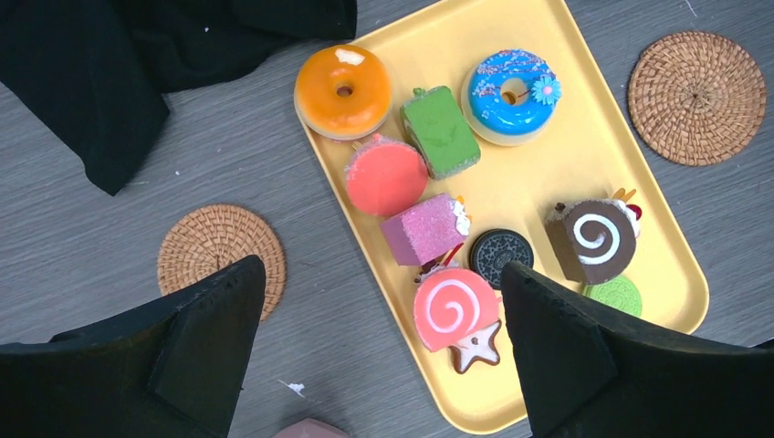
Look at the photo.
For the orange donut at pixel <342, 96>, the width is 6.7 centimetres.
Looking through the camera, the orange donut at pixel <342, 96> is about 29.5 centimetres away.
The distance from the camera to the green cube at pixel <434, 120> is 25.6 centimetres.
